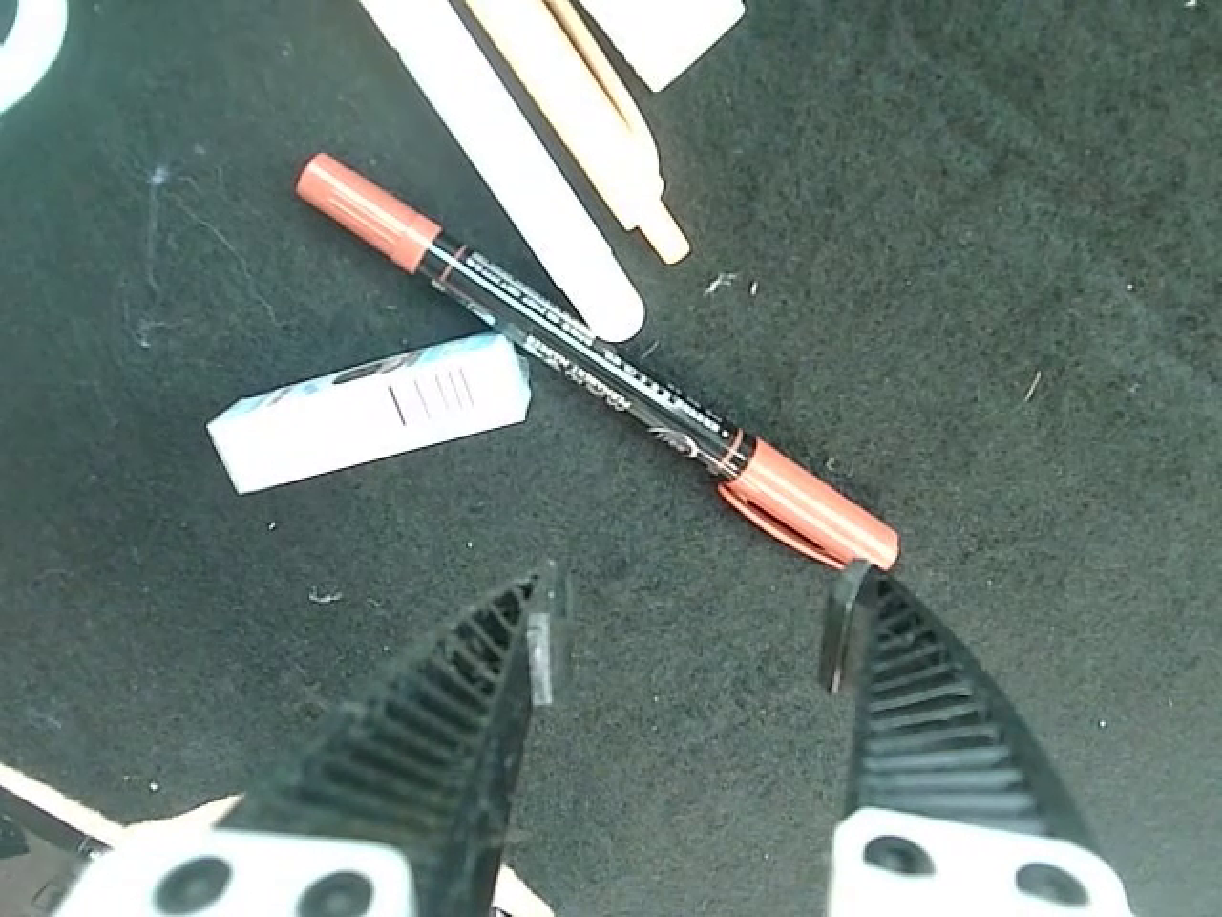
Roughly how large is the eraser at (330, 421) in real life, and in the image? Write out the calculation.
True span ≈ 6.8 cm
Edge pixels: (218, 451), (528, 370)
Span in pixels = √((528 − 218)² + (451 − 370)²) = 320 px
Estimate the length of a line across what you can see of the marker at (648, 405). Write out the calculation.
True span ≈ 15.1 cm
Edge pixels: (303, 170), (885, 568)
Span in pixels = √((885 − 303)² + (568 − 170)²) = 705 px
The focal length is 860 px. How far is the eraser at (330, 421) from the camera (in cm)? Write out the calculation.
Distance from the camera = focal length × true span ÷ span in pixels = 860 × 6.8 ÷ 320 = 18.3 cm
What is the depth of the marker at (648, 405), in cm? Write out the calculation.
Distance from the camera = focal length × true span ÷ span in pixels = 860 × 15.1 ÷ 705 = 18.4 cm
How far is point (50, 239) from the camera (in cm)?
18.0
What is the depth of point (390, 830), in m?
0.08
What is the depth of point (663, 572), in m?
0.21
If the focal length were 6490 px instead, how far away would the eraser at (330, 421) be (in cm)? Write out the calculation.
Distance from the camera = focal length × true span ÷ span in pixels = 6490 × 6.8 ÷ 320 = 137.9 cm
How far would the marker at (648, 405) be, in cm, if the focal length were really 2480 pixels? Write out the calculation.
Distance from the camera = focal length × true span ÷ span in pixels = 2480 × 15.1 ÷ 705 = 53.1 cm
